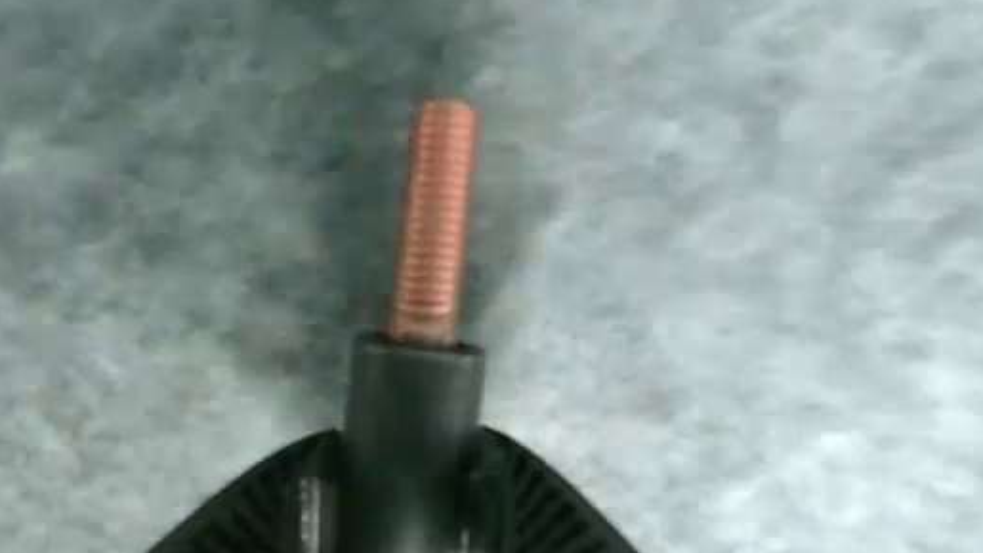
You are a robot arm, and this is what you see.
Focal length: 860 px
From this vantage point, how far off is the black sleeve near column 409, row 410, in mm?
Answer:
115 millimetres
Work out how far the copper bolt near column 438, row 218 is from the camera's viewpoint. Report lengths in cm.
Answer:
12.0 centimetres
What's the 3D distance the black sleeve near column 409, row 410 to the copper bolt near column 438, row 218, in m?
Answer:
0.027 metres
